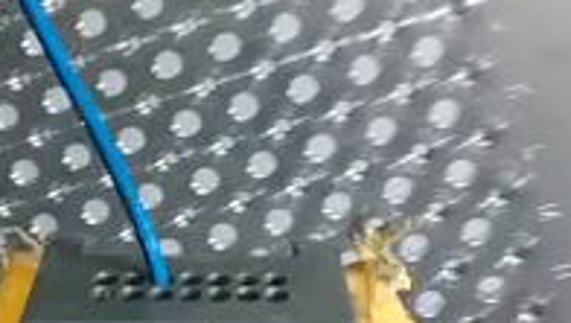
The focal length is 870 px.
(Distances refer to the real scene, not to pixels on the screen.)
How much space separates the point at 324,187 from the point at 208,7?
7.3cm

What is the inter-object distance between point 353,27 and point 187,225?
87 millimetres

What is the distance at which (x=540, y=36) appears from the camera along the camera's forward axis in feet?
1.004

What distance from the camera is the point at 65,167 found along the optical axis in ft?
0.994

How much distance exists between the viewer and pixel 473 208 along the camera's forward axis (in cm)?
31.5

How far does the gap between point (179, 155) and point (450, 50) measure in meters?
0.097

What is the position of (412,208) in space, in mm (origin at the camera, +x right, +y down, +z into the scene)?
(44, 17, 315)

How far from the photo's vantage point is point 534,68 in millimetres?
308

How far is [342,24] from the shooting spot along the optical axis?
298 mm

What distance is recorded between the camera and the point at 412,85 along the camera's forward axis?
303 mm

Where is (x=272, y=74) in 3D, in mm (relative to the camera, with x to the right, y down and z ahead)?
(-5, -29, 299)

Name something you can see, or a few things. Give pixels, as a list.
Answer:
- connector (184, 309)
- cable (74, 88)

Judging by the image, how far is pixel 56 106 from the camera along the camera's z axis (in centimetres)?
29.8

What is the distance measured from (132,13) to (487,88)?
0.122 meters

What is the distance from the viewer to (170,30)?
0.296 meters
